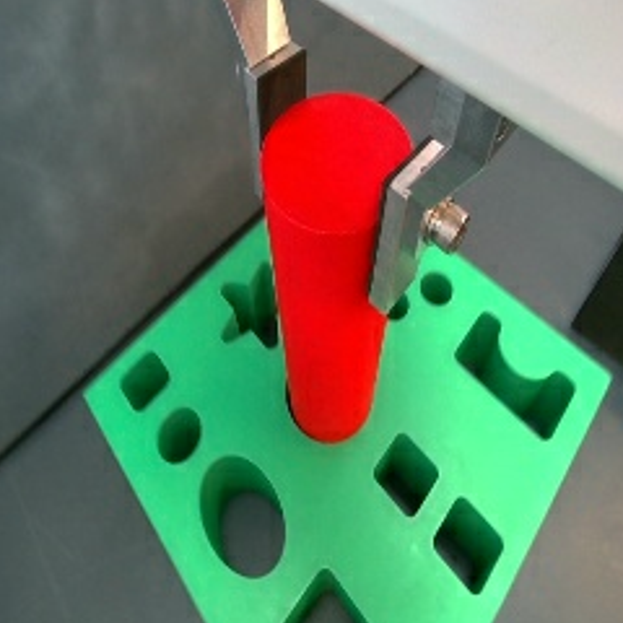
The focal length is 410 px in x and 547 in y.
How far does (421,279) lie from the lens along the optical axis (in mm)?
278

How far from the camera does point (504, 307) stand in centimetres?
26.2

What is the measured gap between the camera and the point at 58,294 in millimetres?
291

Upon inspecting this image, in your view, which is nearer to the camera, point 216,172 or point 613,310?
point 613,310

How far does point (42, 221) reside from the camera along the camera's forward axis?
11.21 inches

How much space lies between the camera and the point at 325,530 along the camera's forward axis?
8.16 inches

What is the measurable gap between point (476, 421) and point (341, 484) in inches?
3.18

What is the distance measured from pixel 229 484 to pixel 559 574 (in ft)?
0.650

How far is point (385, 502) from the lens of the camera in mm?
212

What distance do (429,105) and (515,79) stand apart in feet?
1.357

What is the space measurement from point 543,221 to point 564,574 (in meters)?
0.221

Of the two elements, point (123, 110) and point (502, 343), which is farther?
point (123, 110)

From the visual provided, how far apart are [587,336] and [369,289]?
0.250 metres

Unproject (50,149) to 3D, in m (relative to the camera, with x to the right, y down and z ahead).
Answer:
(-0.188, -0.088, 0.286)

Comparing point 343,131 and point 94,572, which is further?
point 94,572

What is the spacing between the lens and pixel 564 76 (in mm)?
61

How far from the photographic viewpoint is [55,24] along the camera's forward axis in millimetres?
286

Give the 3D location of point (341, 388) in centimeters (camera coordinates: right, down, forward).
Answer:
(1.3, 2.5, 18.1)

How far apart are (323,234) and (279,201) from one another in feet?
0.054

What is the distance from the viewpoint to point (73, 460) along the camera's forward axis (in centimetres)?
28.2

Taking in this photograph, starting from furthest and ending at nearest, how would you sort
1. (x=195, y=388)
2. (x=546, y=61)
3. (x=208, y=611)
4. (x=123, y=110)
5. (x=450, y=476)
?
(x=123, y=110), (x=195, y=388), (x=450, y=476), (x=208, y=611), (x=546, y=61)

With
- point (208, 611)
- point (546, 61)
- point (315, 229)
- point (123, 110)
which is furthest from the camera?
point (123, 110)

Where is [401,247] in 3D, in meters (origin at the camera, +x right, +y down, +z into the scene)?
(0.026, -0.014, 0.118)
